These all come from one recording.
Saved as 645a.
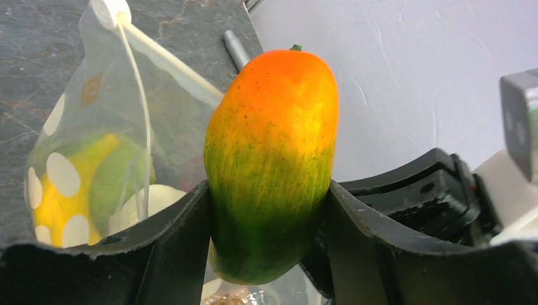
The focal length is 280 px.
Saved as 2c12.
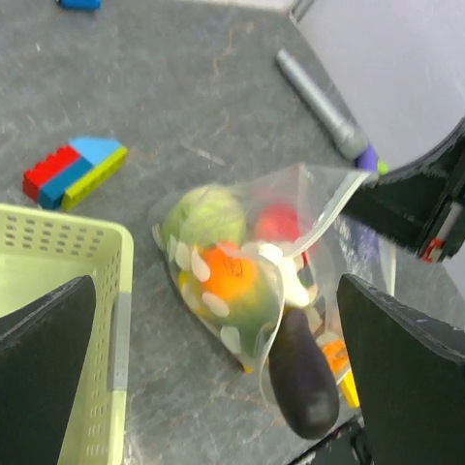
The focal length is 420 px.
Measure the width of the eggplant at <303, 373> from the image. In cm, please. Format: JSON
{"answer_cm": 4.2}
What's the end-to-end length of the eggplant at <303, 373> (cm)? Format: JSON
{"answer_cm": 8.3}
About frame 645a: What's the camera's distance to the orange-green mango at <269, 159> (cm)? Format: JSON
{"answer_cm": 10.7}
